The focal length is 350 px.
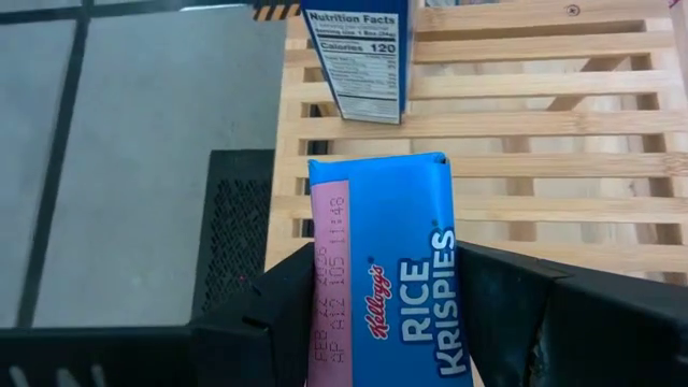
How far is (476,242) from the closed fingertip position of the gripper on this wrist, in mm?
121

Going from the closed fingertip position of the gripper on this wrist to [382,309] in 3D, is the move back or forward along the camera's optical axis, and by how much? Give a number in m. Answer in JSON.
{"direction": "back", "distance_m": 0.027}

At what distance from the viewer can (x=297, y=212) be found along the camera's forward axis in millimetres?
224

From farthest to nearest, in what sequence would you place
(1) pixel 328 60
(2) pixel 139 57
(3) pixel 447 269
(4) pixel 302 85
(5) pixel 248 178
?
(2) pixel 139 57
(5) pixel 248 178
(4) pixel 302 85
(1) pixel 328 60
(3) pixel 447 269

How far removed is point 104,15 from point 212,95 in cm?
72.0

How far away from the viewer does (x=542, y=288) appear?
0.192 ft

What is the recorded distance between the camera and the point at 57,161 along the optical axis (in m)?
1.356

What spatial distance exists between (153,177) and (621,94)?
4.487 ft

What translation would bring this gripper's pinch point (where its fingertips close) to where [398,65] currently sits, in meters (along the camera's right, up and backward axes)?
(0.014, 0.080, -0.052)

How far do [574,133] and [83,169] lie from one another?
1.607 metres

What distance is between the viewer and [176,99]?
133.1 cm

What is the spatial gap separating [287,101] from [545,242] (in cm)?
19.0

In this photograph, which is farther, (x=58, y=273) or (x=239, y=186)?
(x=58, y=273)

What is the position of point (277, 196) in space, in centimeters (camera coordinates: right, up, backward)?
(-4.6, 0.0, -23.1)

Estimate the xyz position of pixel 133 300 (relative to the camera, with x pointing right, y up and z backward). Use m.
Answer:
(-0.712, -0.347, -1.150)

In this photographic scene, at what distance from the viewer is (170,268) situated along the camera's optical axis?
1.161 m

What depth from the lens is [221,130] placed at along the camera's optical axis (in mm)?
1258

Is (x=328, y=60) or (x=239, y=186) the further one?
(x=239, y=186)

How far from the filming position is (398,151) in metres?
0.230

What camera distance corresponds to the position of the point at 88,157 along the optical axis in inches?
52.57

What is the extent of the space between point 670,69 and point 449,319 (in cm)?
24.3

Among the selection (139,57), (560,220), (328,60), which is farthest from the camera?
(139,57)

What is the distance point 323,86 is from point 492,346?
20.8cm

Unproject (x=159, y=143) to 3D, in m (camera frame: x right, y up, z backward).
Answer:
(-0.702, 0.198, -1.294)

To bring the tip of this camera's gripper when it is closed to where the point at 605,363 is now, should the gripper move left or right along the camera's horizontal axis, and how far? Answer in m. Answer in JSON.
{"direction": "right", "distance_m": 0.022}

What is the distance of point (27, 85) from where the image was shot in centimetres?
147.4
